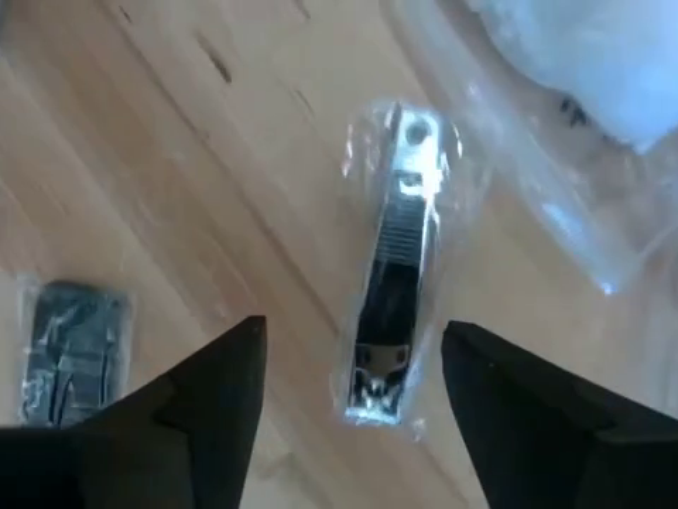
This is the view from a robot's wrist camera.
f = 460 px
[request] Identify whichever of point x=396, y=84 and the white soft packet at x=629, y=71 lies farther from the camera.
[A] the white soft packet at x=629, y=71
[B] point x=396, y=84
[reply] [B]
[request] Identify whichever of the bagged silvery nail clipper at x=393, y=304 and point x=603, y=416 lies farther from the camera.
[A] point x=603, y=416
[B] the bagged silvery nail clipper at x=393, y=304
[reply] [B]
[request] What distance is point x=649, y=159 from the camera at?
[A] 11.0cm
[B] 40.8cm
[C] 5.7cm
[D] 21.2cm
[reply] [A]
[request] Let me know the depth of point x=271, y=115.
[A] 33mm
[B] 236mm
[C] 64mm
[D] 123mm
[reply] [D]
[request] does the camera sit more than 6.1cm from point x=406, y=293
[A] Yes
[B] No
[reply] [A]
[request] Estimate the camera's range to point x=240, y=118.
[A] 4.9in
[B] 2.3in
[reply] [A]
